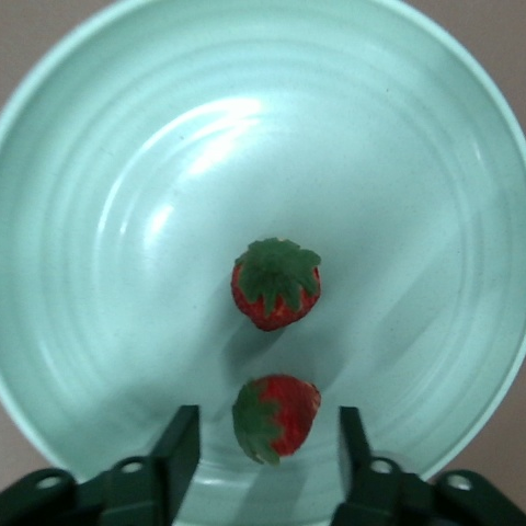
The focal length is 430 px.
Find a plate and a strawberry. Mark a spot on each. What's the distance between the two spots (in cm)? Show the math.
Plate: pixel (187, 130), depth ≈ 15.0 cm
Strawberry: pixel (275, 408), depth ≈ 15.2 cm
Difference in the image plane ≈ 10.3 cm
Depth difference = 15.2 − 15.0 = 0.2 cm
Total distance = √(difference in the image plane² + depth difference²) = √(10.3² + 0.2²) = 10.3 cm
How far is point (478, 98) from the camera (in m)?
0.15
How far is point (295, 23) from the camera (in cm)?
14.0
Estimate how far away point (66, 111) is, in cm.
13.4
